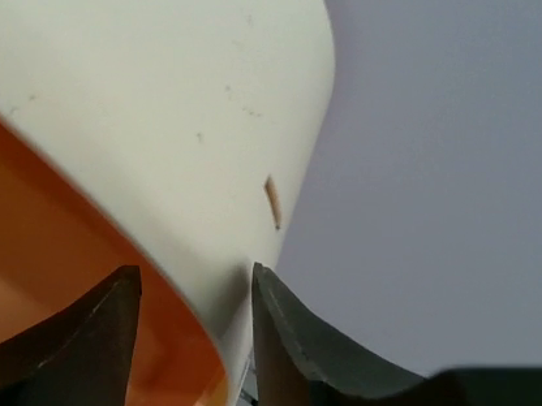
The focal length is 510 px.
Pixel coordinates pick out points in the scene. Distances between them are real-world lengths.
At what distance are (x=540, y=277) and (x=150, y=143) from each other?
27.5 centimetres

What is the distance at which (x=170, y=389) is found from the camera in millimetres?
174

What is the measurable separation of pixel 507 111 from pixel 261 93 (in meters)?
0.138

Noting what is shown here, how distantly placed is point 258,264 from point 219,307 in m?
0.017

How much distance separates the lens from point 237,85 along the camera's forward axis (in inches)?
5.94

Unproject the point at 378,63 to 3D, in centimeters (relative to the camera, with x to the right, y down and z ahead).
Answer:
(4.9, -6.4, 24.4)

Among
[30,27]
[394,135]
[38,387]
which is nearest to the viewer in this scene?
[38,387]

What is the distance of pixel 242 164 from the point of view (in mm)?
151

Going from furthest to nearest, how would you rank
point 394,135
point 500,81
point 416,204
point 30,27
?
point 416,204 > point 394,135 > point 500,81 > point 30,27

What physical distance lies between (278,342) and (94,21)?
0.269 ft

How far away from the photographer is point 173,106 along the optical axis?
0.424 feet

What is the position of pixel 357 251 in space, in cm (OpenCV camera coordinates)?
(5.6, 3.3, 34.5)

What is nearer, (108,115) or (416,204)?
(108,115)

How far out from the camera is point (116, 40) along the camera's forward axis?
11.8cm

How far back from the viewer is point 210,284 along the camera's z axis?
5.50 inches

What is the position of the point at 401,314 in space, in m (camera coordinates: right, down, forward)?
(0.095, 0.082, 0.382)

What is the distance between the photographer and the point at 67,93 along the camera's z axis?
4.14 inches

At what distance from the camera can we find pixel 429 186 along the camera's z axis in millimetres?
288

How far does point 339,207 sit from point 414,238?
0.050 m

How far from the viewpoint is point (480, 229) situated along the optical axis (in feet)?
0.988

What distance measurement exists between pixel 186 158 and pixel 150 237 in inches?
0.96

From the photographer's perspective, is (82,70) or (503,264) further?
(503,264)

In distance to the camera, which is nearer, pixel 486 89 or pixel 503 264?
pixel 486 89
